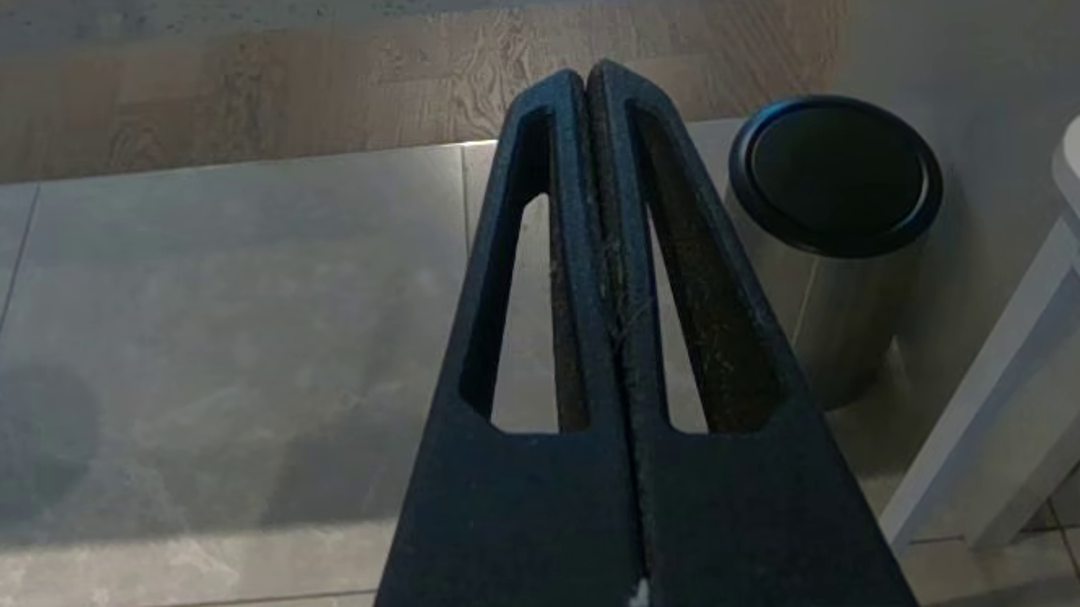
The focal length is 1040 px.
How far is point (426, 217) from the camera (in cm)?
134.5
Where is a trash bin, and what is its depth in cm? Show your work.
Pixel: (835, 170)
Opposite edges: (792, 99), (896, 325)
Size in pixels = √((896 − 792)² + (325 − 99)²) = 249 px
Real size ≈ 25.1 cm
Distance from the camera = focal length × real size / size in pixels = 1040 × 25.1 / 249 = 104.8 cm
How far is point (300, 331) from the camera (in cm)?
125.0
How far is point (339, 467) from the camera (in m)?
1.14
